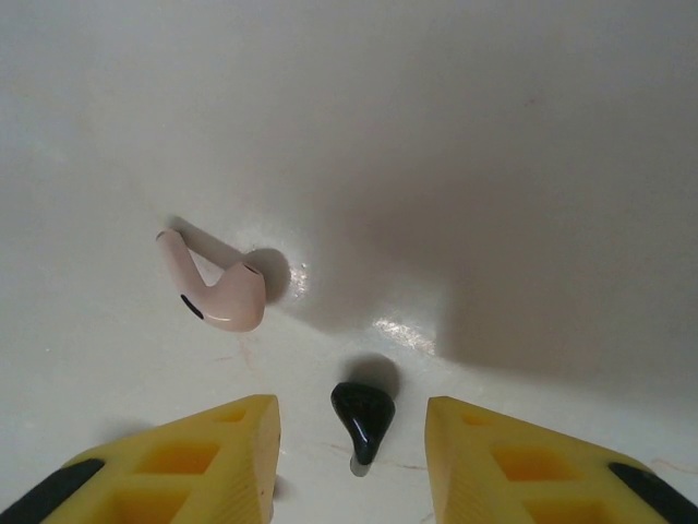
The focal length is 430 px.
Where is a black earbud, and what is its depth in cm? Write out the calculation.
Position in the image: (362, 420)
Endpoints: (347, 430), (393, 417)
Size in the image = sqrt((393 - 347)^2 + (430 - 417)^2) = 48 px
True size: about 1.2 cm
Depth = focal length * true size / size in the image = 430 * 1.2 / 48 = 10.8 cm
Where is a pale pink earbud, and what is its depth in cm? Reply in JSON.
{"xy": [218, 289], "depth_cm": 10.0}
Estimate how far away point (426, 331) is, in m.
0.10
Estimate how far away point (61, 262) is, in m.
0.12
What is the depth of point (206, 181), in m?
0.10
